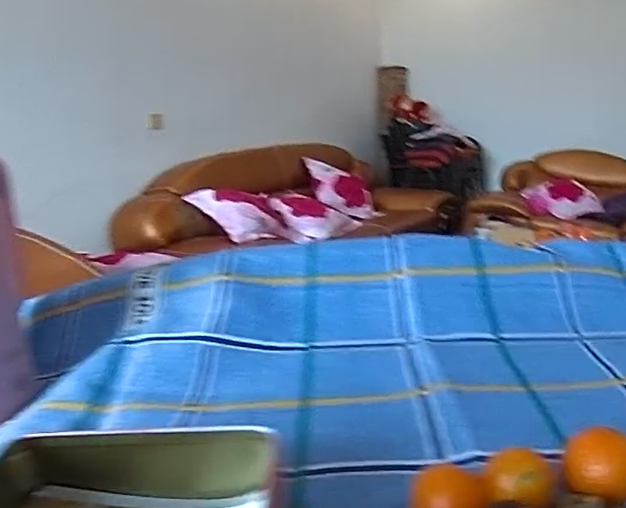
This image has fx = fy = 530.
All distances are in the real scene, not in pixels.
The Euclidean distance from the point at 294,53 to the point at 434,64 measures 1.37 m.
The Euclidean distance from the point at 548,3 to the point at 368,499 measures 4.56 m.
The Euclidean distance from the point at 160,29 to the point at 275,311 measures 2.75 m.
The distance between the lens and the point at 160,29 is 2.70 m.
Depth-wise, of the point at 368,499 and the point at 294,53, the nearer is the point at 368,499.
